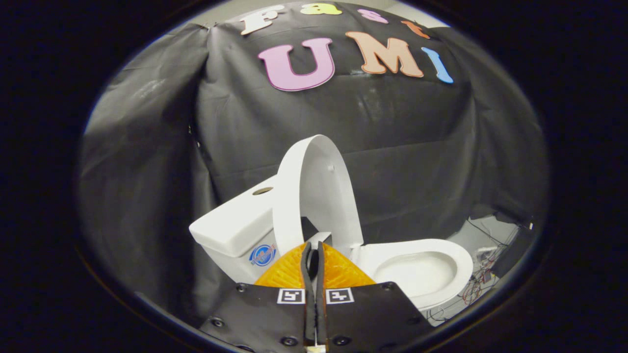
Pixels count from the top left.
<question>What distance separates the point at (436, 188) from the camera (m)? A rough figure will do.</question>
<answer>0.66 m</answer>
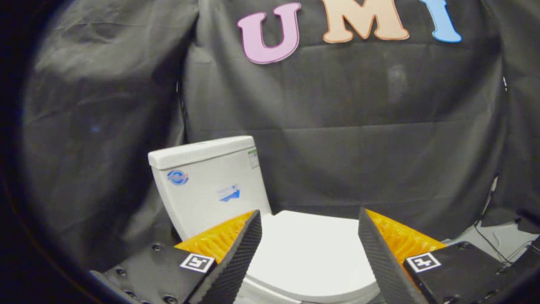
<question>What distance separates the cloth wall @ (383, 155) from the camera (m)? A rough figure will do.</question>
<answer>0.65 m</answer>
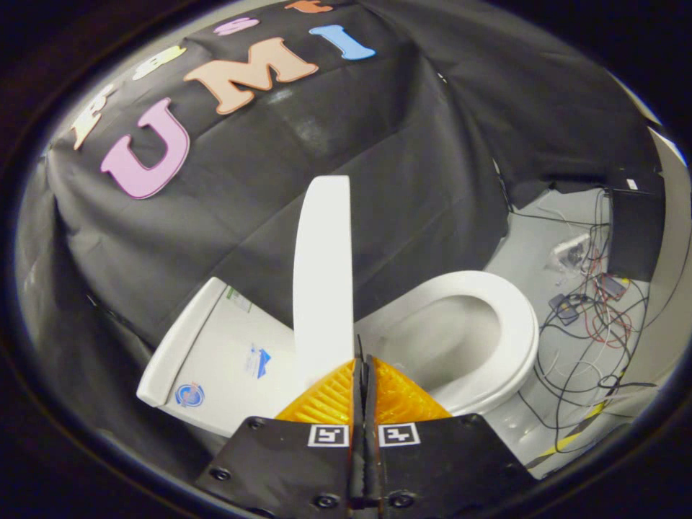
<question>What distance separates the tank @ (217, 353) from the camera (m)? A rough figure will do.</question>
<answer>0.31 m</answer>
